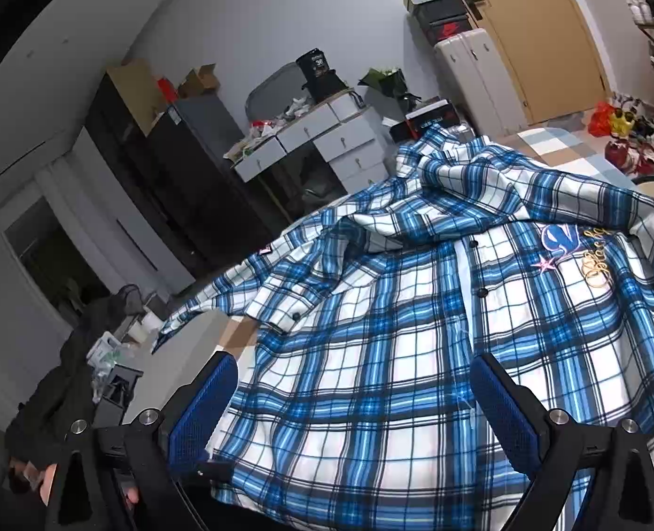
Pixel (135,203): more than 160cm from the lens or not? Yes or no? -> Yes
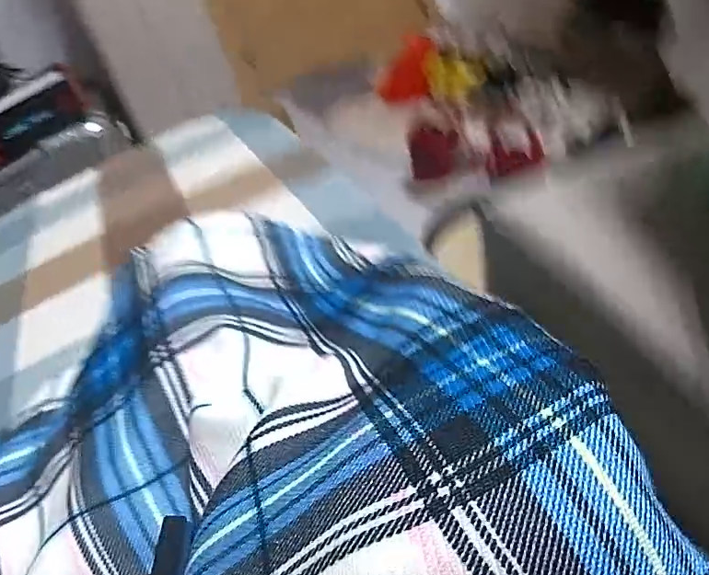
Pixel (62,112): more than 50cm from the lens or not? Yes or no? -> Yes
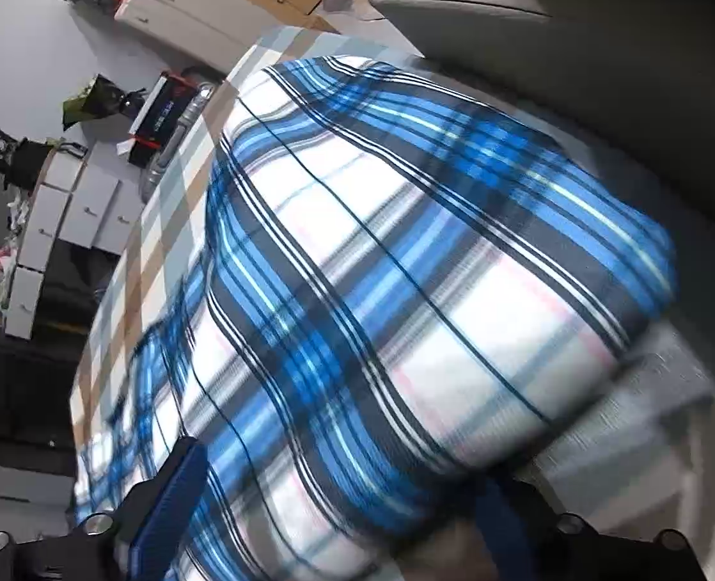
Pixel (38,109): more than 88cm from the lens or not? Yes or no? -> Yes
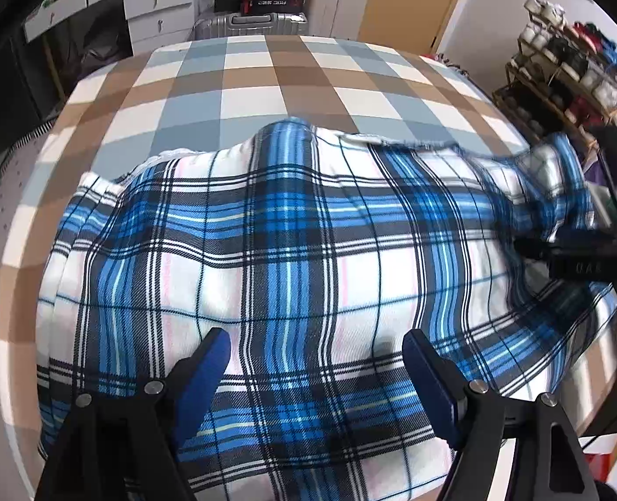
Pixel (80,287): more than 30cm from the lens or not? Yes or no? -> No
